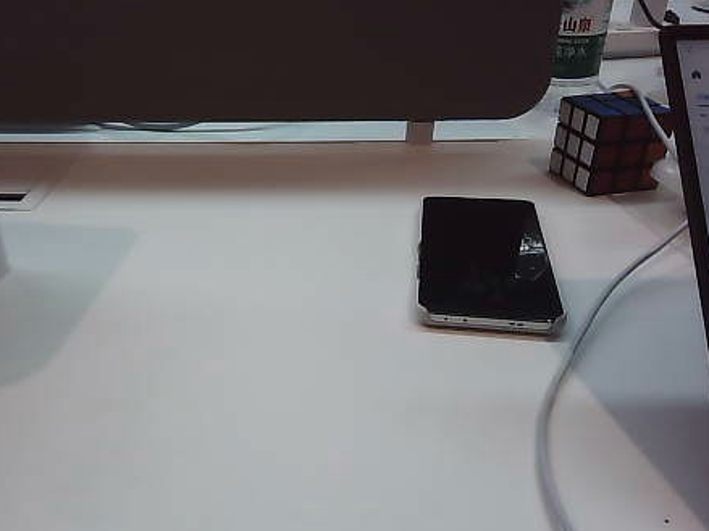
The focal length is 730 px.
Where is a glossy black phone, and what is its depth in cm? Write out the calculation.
Location: (485, 265)
Opposite edges: (419, 262), (551, 267)
Apparent span = sqrt((551 - 419)^2 + (267 - 262)^2) = 132 px
Actual span: about 7.7 cm
Depth = focal length * actual span / apparent span = 730 * 7.7 / 132 = 42.6 cm
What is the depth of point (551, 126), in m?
0.69
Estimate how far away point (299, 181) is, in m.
0.59
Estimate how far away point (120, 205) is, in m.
0.56
